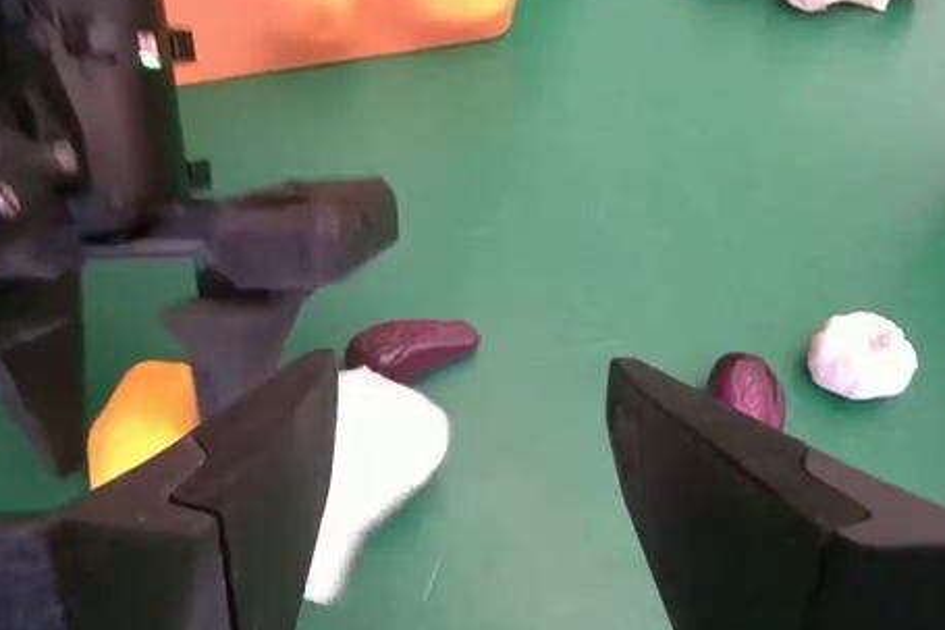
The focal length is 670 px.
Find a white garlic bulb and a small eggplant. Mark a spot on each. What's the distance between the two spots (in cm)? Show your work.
White garlic bulb: pixel (862, 354), depth ~ 25.1 cm
Small eggplant: pixel (742, 381), depth ~ 24.8 cm
Offset across the image ~ 4.8 cm
Depth offset = 25.1 - 24.8 = 0.3 cm
Total distance = sqrt(offset across the image**2 + depth offset**2) = sqrt(4.8**2 + 0.3**2) = 4.8 cm
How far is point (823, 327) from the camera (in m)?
0.268
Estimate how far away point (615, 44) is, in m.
0.411
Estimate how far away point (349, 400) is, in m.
0.227
